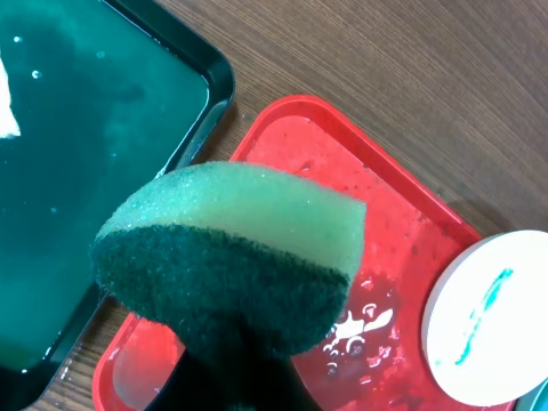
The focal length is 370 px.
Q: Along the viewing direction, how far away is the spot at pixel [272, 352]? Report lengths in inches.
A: 2.9 inches
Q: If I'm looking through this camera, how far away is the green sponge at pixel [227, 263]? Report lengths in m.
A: 0.070 metres
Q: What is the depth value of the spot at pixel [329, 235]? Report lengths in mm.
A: 75 millimetres
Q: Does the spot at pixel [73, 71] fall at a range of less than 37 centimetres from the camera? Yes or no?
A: Yes
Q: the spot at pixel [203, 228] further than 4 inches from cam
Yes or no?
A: No
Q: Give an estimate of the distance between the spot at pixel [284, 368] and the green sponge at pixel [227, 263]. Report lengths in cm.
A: 2.2 centimetres
